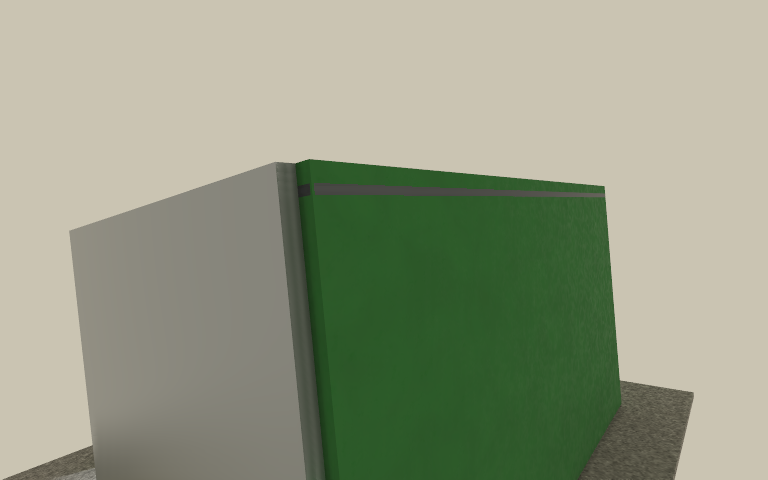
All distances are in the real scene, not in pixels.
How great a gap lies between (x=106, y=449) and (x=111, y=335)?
115.7 centimetres

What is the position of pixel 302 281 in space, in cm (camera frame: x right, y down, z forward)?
(-28.4, 14.5, 137.8)

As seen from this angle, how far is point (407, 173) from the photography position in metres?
1.717

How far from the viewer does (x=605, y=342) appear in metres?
3.919

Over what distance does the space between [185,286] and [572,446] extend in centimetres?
301.8

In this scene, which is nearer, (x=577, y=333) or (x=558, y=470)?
(x=558, y=470)

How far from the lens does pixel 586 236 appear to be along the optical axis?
11.914 feet

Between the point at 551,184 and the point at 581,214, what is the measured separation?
0.748 m

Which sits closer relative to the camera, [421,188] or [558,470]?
[421,188]

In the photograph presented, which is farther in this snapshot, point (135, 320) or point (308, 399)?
point (135, 320)

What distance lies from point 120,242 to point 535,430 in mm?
2964

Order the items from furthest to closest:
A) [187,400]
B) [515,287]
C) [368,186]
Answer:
[515,287] → [187,400] → [368,186]

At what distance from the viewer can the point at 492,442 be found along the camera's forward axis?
2.145m

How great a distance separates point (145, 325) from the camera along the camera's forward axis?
2.361 metres

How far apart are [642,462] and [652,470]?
0.110 metres

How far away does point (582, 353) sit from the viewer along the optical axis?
336.7 centimetres

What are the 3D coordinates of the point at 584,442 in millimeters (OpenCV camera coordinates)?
(1667, 1684, 3284)

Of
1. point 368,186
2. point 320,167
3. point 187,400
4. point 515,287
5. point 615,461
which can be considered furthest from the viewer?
point 615,461

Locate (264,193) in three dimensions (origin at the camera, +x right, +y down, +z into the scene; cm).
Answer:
(-41.8, -16.3, 138.1)

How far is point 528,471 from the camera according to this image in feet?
8.069

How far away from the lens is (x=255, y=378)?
1.525 metres

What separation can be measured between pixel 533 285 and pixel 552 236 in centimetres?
52.9

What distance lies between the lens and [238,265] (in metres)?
1.545
